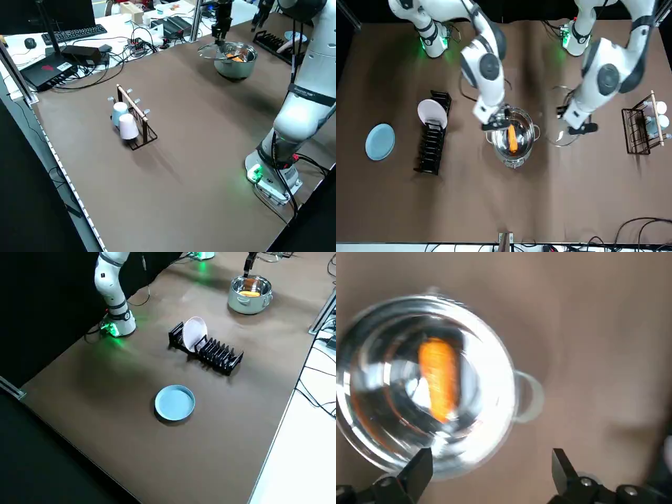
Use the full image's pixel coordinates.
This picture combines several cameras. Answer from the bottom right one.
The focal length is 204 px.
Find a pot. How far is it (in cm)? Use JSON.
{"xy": [493, 388], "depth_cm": 34.6}
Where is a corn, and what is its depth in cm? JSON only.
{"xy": [439, 378], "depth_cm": 32.4}
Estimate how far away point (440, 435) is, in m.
0.35
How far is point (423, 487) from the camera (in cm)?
12.4
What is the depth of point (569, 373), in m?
0.40
